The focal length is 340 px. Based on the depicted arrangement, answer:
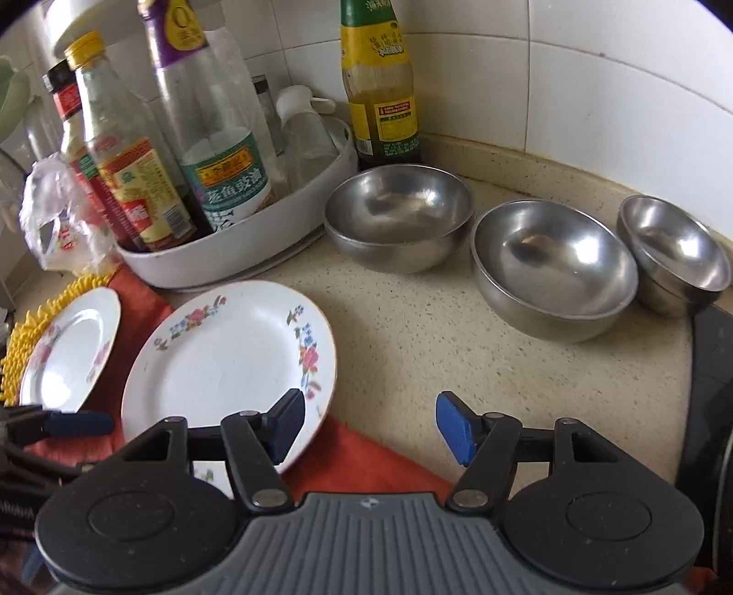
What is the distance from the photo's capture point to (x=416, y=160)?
1.100 ft

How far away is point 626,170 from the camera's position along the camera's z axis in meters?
0.236

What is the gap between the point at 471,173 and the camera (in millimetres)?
342

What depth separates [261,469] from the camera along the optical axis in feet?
0.215

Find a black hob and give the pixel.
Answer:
[710, 388]

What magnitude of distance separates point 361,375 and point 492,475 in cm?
15.6

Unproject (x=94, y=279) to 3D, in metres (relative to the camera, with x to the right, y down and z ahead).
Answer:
(-0.312, -0.043, 0.295)

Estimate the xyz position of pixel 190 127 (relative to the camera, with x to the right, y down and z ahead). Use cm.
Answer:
(-12.4, -13.2, 18.8)

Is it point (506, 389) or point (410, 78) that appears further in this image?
point (410, 78)

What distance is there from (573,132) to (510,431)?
30.9 cm

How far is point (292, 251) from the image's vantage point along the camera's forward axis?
0.297 meters

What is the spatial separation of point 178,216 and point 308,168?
0.407 feet

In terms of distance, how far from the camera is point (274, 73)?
0.399 m

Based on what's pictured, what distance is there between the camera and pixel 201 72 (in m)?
0.163

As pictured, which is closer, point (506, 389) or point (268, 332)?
point (506, 389)

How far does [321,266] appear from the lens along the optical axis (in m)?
0.287

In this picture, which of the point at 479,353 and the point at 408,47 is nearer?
the point at 479,353

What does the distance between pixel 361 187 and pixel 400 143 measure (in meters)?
0.083
